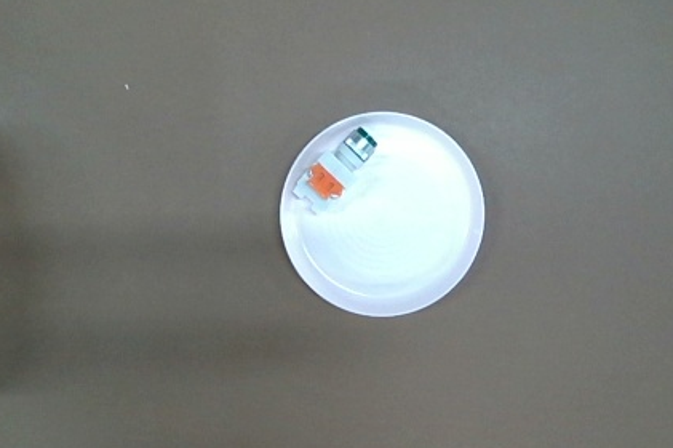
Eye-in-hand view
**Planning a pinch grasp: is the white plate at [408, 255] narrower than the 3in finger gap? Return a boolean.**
False

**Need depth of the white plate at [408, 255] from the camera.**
Around 58.0cm

